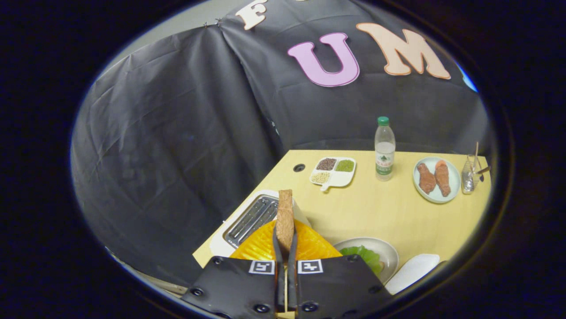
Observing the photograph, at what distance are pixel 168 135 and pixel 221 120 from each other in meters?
0.30

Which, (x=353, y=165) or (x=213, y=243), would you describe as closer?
(x=213, y=243)

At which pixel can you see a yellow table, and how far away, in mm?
[388, 212], 304 mm

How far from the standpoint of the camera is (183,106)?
1.762 feet

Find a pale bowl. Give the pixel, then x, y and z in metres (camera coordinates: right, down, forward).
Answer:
(384,248), at (0.215, 0.209, 0.210)

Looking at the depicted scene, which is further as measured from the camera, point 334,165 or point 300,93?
point 300,93

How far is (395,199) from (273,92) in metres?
0.78

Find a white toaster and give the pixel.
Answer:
(247, 222)

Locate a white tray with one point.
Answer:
[413,270]

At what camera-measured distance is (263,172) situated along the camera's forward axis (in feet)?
2.90

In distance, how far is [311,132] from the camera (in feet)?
2.48

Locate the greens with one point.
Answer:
[365,256]

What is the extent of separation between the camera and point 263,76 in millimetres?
642

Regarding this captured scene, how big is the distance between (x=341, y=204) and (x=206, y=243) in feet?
1.73

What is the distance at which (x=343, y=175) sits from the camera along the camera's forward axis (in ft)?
1.55

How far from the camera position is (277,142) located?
35.03 inches

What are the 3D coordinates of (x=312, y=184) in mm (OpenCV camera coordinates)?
(94, 81, 520)

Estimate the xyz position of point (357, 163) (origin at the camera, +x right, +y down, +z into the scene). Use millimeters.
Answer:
(273, -6, 518)

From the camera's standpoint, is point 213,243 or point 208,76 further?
point 208,76

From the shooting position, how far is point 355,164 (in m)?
0.49

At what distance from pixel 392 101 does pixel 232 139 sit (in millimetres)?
815

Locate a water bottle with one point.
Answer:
(384, 150)

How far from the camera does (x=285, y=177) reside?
0.62 metres
